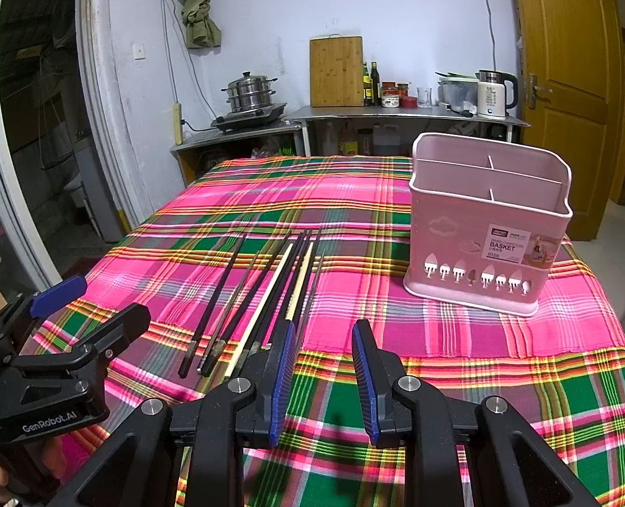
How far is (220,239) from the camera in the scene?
16.14 inches

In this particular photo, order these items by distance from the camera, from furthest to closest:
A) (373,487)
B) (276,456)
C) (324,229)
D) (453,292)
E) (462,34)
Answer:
(462,34)
(324,229)
(453,292)
(276,456)
(373,487)

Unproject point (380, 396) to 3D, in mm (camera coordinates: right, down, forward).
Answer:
(18, 39, 71)

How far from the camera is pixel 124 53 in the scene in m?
0.908

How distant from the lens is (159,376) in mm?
223

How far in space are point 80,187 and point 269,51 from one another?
1.875m

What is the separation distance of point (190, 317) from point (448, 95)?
5.293ft

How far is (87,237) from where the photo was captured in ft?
6.845

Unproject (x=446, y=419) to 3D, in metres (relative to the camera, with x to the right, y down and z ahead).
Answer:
(0.034, 0.042, 0.059)

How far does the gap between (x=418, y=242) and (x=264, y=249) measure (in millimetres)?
201

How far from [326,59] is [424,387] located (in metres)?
1.740

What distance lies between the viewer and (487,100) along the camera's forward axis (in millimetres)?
1002

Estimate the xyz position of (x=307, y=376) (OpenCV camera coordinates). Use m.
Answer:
(-0.004, 0.096, 0.213)

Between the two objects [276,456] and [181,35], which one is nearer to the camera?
[276,456]

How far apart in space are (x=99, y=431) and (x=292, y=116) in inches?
53.88

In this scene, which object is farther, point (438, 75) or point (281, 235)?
point (438, 75)

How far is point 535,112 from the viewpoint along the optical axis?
3.309 feet

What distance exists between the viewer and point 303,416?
0.605ft

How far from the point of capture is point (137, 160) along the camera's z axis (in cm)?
118.6

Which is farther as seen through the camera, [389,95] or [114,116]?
[389,95]

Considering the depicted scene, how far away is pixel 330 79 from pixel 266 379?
5.607ft

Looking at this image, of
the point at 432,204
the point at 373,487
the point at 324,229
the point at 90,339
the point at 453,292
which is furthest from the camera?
the point at 324,229

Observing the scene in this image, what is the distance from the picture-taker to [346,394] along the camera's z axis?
19.6 cm
